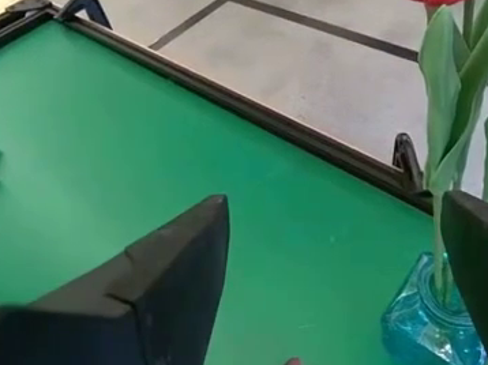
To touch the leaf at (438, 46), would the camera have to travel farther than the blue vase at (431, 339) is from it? No
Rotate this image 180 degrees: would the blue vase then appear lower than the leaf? No
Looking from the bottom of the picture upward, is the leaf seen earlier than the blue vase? No
